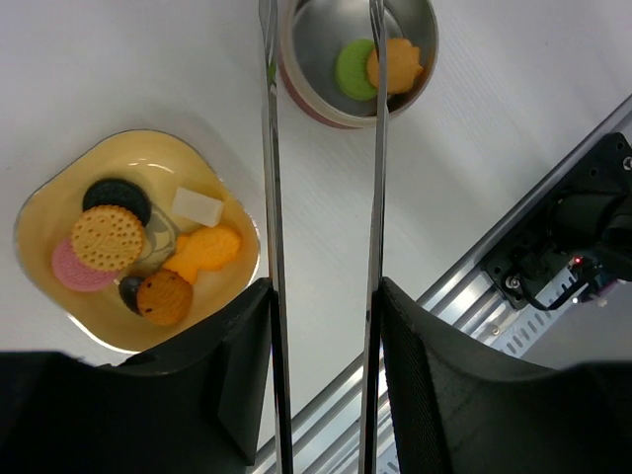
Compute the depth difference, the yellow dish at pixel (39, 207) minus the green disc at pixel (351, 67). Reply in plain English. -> -4.4 centimetres.
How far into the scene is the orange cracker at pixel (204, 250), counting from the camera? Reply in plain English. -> Its depth is about 29.9 centimetres.
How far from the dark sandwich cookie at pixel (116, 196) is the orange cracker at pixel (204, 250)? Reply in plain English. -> 7.4 centimetres or so.
